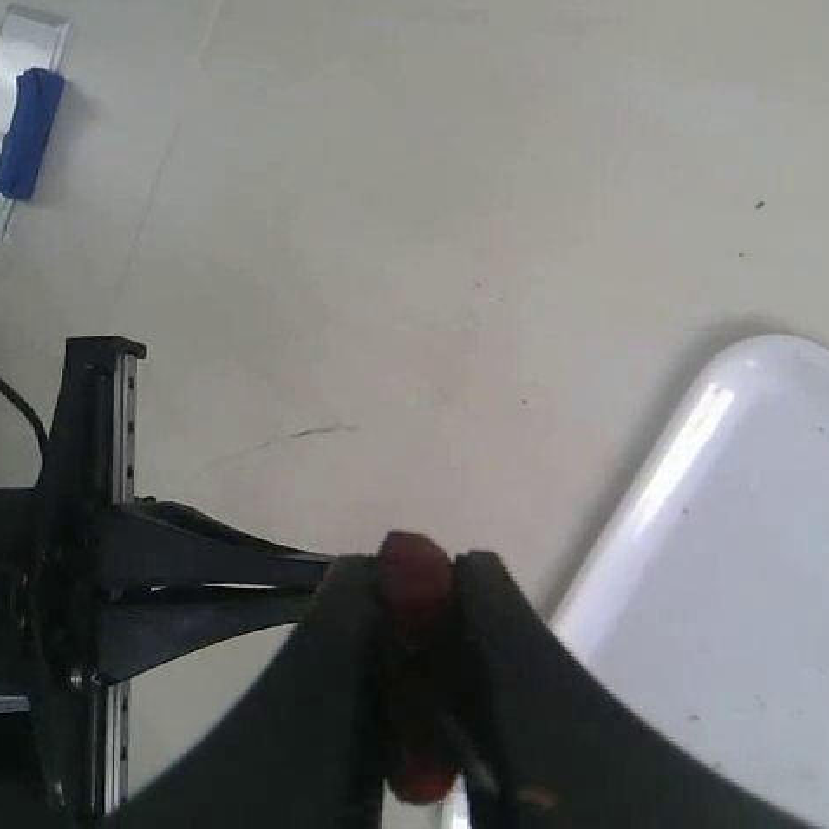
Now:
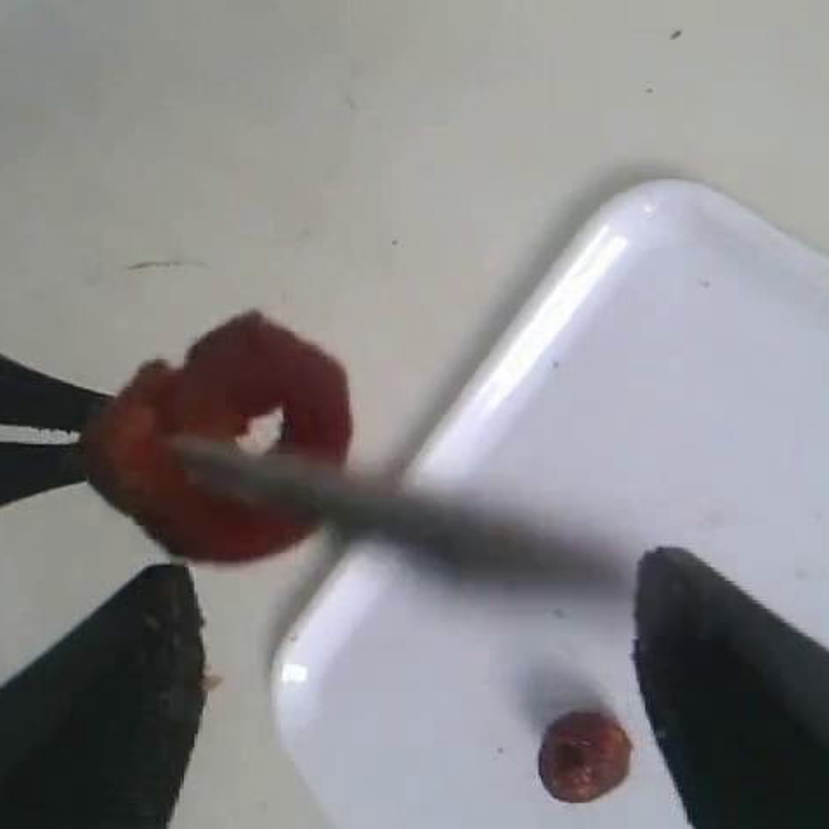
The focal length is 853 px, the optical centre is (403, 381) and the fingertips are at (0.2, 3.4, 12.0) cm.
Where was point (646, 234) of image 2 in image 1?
[753, 387]
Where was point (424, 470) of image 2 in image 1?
[570, 615]
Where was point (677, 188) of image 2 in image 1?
[778, 342]
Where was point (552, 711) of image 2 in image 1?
out of view
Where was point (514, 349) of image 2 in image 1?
[642, 500]
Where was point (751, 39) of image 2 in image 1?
out of view
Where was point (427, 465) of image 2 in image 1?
[573, 610]
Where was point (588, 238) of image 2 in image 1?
[699, 392]
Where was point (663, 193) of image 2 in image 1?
[766, 347]
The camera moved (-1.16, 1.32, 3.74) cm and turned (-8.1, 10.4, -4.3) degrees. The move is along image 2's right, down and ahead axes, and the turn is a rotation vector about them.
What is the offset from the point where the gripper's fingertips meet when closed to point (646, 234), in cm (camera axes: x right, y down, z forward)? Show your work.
Same point in image 1: (753, 387)
Lens distortion: small
Without the rotation = (753, 387) rotated by (8.1, -10.4, 4.3) degrees = (588, 288)
Parallax in x = 588 - 646 = -58 px
Pixels from centre = 588 - 403 = 185 px
Depth = (focal length * move right - pixels from centre * move ahead) / parallax = (853 * (-1.16) - 185 * 3.74) / (-58) = (-989.48 - 691.9) / (-58) = -1681.38 / (-58) = 29.0 cm
Right of the camera = (x - centre x) * depth / focal length = (646 - 403) * 29.0 / 853 = 8.3 cm
Down from the camera = (y - centre y) * depth / focal length = (234 - 381) * 29.0 / 853 = -5.0 cm
From the fingertips = (right, down, depth) - fingertips = (8.3, -5.0, 29.0) - (0.2, 3.4, 12.0) = (8.1, -8.4, 17.0) cm
Between the fingers? no
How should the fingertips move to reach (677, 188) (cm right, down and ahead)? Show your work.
Same point in image 1: (778, 342)
Lens distortion: small
Without the rotation = (778, 342) rotated by (8.1, -10.4, 4.3) degrees = (615, 247)
Parallax in x = 615 - 677 = -62 px
Pixels from centre = 615 - 403 = 212 px
Depth = (focal length * move right - pixels from centre * move ahead) / parallax = (853 * (-1.16) - 212 * 3.74) / (-62) = (-989.48 - 792.88) / (-62) = -1782.36 / (-62) = 28.7 cm
Right of the camera = (x - centre x) * depth / focal length = (677 - 403) * 28.7 / 853 = 9.2 cm
Down from the camera = (y - centre y) * depth / focal length = (188 - 381) * 28.7 / 853 = -6.5 cm
From the fingertips = (right, down, depth) - fingertips = (9.2, -6.5, 28.7) - (0.2, 3.4, 12.0) = (9.0, -9.9, 16.7) cm
Between the fingers? no
